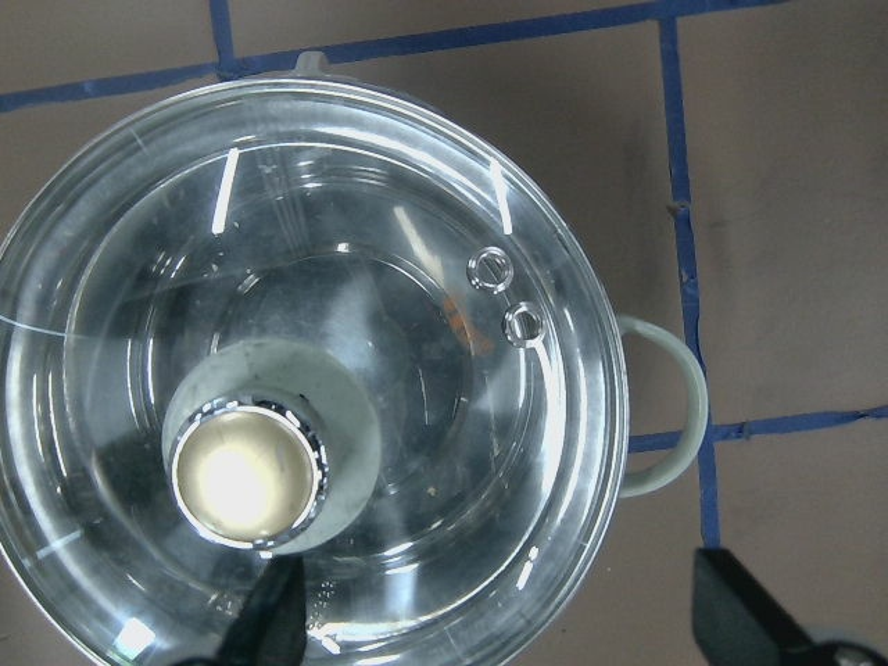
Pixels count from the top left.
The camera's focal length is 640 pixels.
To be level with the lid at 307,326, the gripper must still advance 16 centimeters.
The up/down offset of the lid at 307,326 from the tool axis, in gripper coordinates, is 5 centimeters up.
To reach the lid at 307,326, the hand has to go left.
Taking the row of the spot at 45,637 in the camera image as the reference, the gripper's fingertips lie above it.
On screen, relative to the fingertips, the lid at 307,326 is higher.
